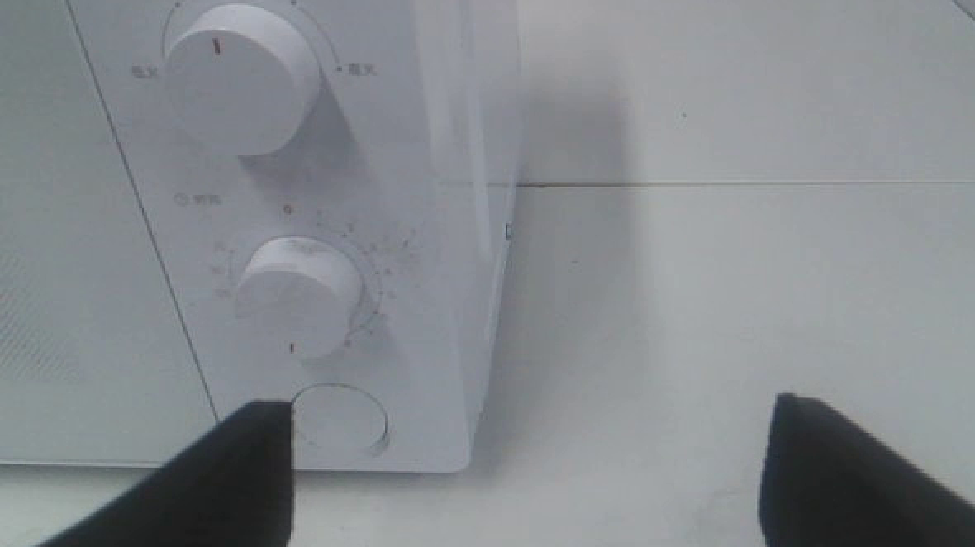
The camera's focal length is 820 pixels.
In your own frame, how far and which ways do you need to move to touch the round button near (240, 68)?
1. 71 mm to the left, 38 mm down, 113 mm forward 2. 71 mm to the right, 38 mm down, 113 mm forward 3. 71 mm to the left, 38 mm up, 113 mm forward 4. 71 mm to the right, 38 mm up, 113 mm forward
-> 3.
